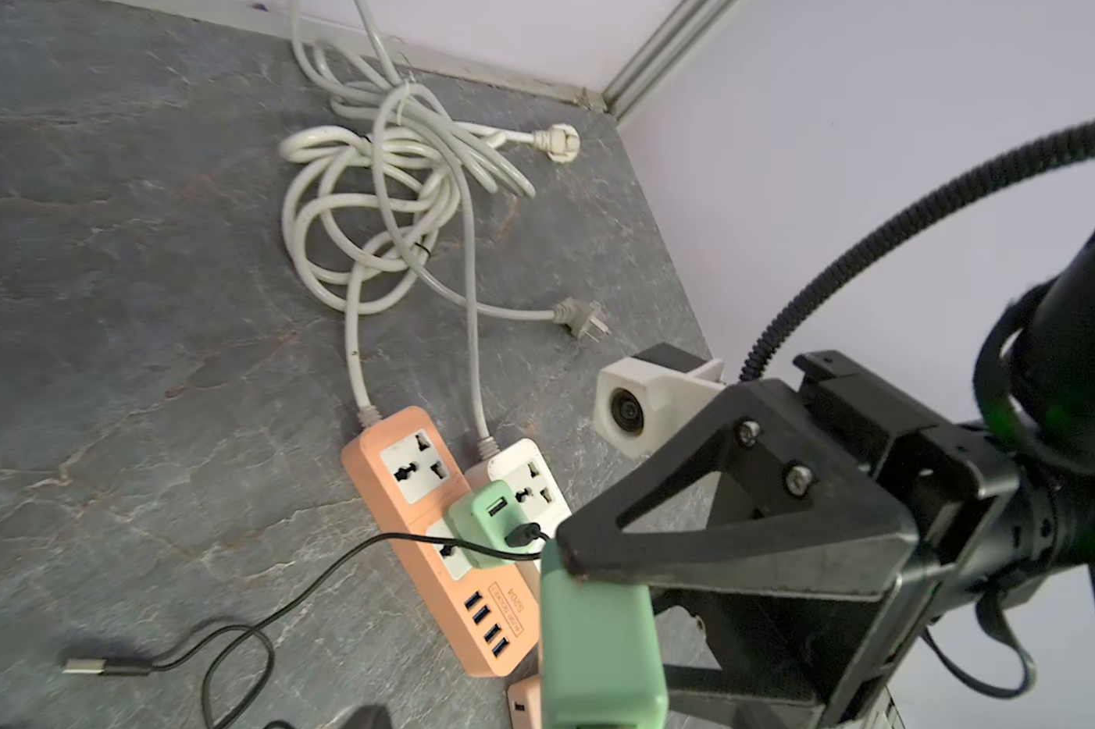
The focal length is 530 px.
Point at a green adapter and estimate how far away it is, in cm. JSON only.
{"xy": [601, 648], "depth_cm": 10.9}
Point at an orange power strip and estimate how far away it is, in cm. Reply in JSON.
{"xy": [397, 460], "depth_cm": 30.7}
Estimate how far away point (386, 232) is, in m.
0.367
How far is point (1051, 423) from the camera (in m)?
0.144
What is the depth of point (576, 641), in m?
0.110
